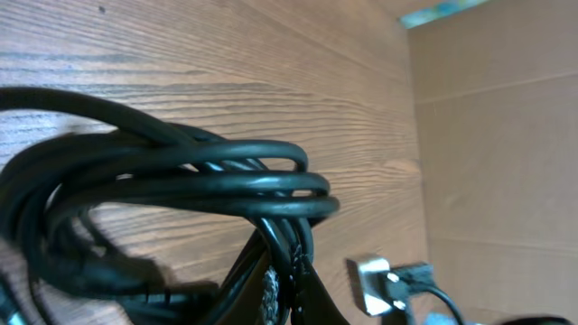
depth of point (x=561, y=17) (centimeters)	63
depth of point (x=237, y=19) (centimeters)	35
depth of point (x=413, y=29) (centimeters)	82
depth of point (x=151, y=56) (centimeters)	27
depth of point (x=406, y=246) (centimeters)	70
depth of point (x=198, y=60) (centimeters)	30
